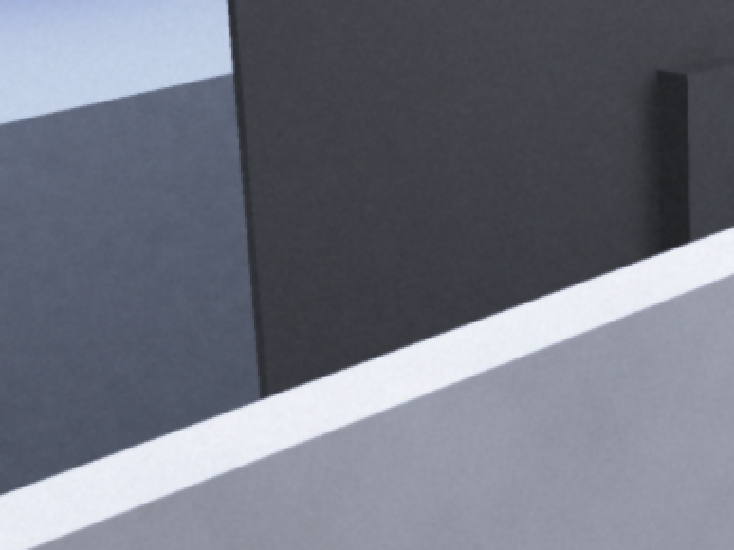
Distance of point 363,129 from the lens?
about 106.9 cm
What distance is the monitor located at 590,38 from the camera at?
about 114.8 cm
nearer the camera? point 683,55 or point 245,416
point 245,416
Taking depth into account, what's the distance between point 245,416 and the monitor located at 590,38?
about 85.2 cm
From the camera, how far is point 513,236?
about 114.1 cm
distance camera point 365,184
about 107.6 cm
